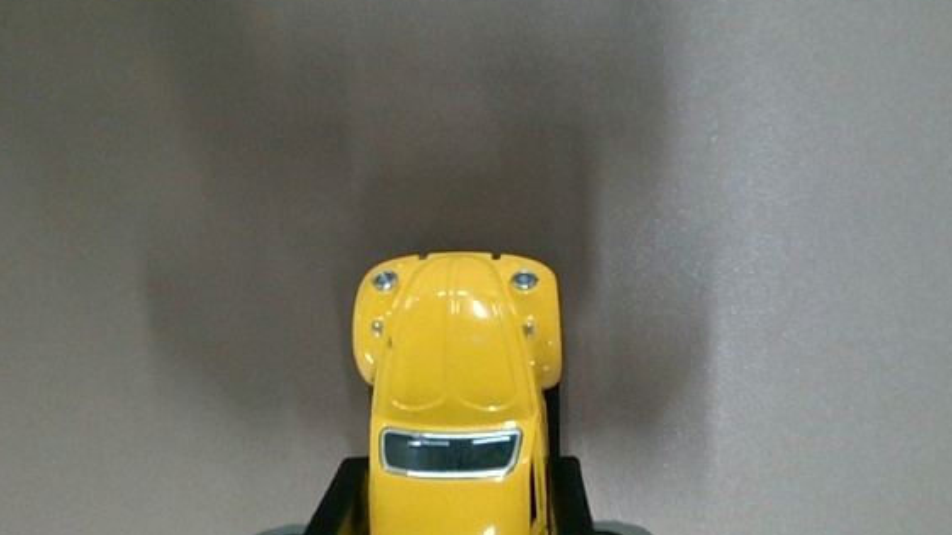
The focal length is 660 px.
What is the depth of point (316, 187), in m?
0.16
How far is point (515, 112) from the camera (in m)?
0.15
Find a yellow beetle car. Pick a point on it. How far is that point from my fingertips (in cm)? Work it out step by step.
Where the fingertips would meet: at (461, 488), depth ≈ 16.4 cm
Yellow beetle car: at (457, 330), depth ≈ 13.4 cm
Ahead = object depth - fingertip depth = 13.4 - 16.4 = -3.0 cm
Right of the fingertips ≈ 0.1 cm
Down from the fingertips ≈ -4.3 cm
Straight-line distance = √(ahead² + right² + down²) = √((-3.0)² + 0.1² + (-4.3)²) = 5.2 cm
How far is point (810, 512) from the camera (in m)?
0.16
